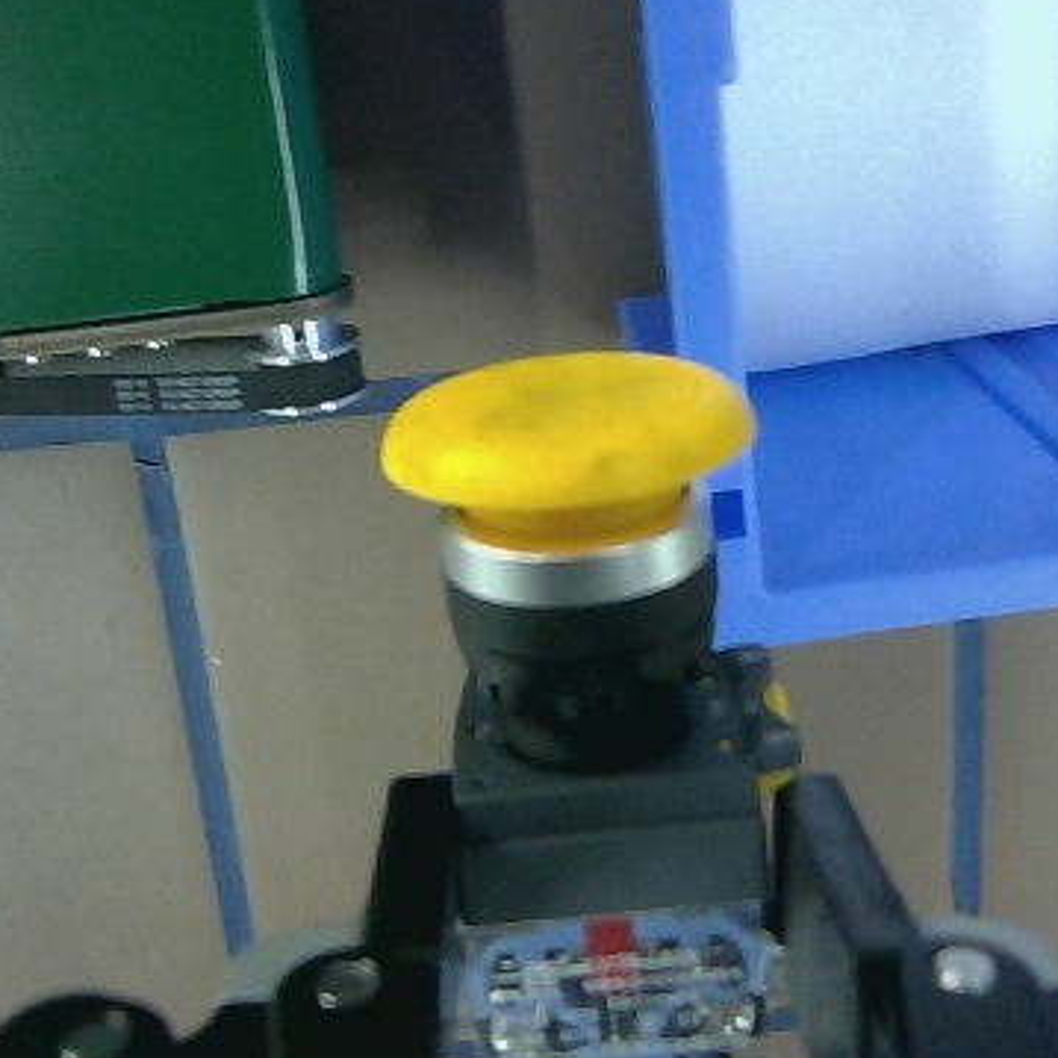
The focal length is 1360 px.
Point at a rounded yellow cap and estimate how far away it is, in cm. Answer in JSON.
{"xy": [570, 452], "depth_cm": 14.2}
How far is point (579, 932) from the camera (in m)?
0.147
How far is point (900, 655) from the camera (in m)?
0.420
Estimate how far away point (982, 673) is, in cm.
42.2
